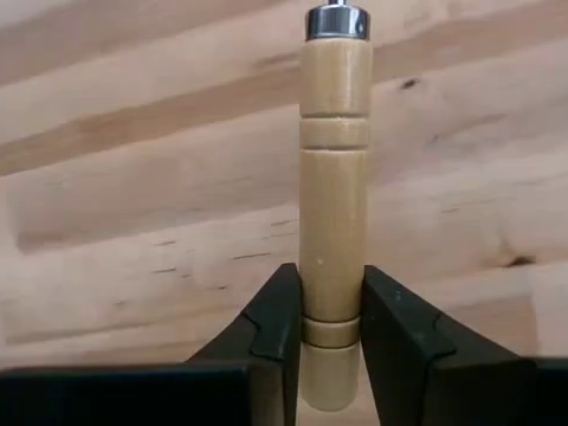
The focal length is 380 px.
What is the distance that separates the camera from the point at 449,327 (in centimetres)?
6.8

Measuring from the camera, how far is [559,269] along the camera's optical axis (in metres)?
0.157

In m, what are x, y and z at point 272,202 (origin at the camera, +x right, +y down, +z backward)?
(-0.005, -0.005, -0.179)

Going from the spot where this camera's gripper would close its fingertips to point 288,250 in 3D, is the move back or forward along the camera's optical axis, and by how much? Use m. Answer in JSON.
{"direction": "forward", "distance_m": 0.071}

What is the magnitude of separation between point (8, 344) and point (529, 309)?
26.5 cm

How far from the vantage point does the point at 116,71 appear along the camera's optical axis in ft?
0.616

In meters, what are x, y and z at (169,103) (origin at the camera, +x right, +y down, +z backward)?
(-0.054, -0.052, -0.184)

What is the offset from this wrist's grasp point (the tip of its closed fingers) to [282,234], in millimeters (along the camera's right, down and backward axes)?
(-15, -8, -70)

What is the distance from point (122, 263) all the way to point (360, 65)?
0.527 ft

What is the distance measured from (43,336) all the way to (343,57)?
8.50 inches

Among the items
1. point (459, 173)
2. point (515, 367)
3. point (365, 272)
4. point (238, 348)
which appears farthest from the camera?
point (459, 173)

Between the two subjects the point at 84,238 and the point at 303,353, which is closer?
the point at 303,353

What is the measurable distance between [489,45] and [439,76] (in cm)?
2.3

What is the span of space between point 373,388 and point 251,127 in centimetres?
12.7

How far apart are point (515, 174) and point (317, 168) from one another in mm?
115

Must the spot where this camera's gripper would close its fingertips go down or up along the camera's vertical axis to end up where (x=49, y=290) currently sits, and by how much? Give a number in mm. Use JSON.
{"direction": "down", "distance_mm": 23}

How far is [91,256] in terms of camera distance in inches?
7.84

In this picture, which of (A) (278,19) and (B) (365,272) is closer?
(B) (365,272)

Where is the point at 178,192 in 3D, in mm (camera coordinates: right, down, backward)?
(-51, -10, -187)

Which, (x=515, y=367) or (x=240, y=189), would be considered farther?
(x=240, y=189)

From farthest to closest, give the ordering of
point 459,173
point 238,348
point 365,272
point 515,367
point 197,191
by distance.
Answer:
point 197,191, point 459,173, point 365,272, point 238,348, point 515,367

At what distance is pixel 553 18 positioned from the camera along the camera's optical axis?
0.150 m

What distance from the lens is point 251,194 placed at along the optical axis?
180mm

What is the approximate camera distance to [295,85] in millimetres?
172

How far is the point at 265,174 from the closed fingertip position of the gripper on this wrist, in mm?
82

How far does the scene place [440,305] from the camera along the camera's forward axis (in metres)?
0.168

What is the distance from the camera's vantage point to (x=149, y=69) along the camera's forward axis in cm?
18.4
